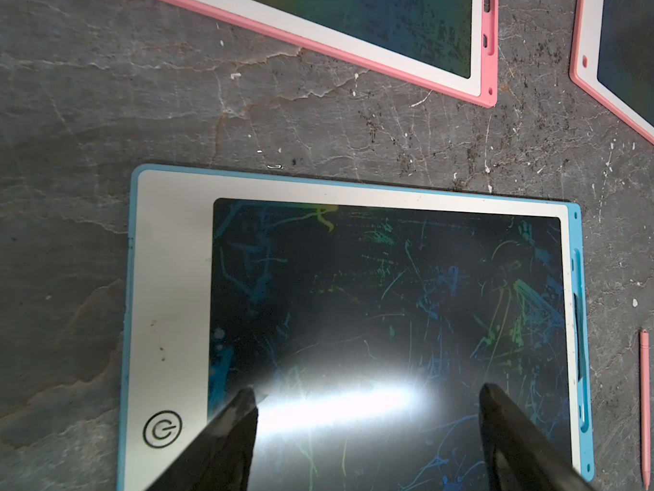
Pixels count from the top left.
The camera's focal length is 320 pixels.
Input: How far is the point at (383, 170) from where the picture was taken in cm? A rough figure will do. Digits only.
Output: 18
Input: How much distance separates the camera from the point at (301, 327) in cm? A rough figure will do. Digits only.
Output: 16
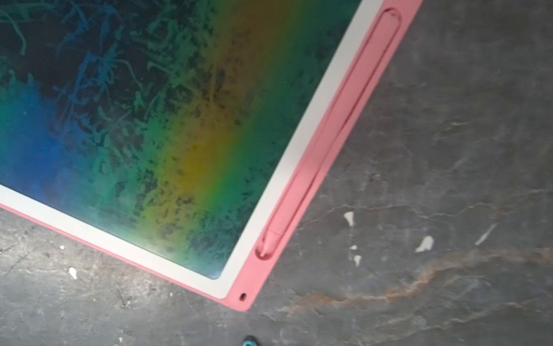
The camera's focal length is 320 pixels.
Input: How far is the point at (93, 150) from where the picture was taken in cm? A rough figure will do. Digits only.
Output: 14
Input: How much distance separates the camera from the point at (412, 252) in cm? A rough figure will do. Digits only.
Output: 19
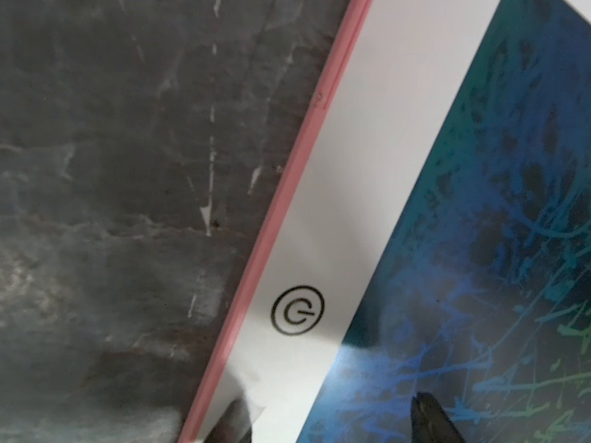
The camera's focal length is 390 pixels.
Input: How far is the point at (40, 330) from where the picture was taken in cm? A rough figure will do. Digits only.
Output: 8
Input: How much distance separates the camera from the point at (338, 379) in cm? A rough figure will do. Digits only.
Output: 10
